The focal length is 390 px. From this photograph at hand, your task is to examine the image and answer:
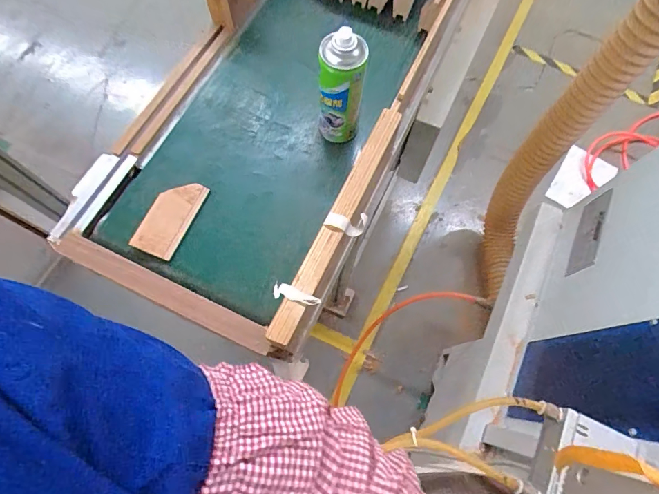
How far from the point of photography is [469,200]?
1556mm

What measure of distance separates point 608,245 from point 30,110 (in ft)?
6.541

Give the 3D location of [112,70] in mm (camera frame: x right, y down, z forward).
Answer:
(-931, -760, 1698)

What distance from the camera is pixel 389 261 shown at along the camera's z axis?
147.3cm

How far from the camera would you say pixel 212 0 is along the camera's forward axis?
2.696ft

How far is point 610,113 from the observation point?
1.700 m

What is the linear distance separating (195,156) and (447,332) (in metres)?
0.997

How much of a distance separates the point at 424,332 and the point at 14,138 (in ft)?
5.573

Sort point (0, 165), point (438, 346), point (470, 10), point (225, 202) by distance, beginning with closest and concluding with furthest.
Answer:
point (225, 202) → point (470, 10) → point (0, 165) → point (438, 346)

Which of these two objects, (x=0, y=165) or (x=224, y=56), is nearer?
(x=224, y=56)

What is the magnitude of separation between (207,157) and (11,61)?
67.69 inches

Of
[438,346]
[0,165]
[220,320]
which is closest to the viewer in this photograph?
[220,320]

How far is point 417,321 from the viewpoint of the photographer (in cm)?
134.5

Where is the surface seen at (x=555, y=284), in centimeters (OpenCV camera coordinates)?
(45.7, 7.5, 79.1)

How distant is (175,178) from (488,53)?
1.905 meters

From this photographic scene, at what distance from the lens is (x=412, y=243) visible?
4.918ft

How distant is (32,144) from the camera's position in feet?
5.058

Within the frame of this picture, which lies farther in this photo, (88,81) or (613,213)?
(88,81)

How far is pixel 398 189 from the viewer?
1.527 metres

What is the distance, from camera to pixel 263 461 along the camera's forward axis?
23.5 cm

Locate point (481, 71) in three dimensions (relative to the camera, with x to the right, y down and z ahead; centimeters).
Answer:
(72.3, -83.6, 186.1)

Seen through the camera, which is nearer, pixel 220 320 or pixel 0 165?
pixel 220 320

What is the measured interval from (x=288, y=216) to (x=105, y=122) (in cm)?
138.2
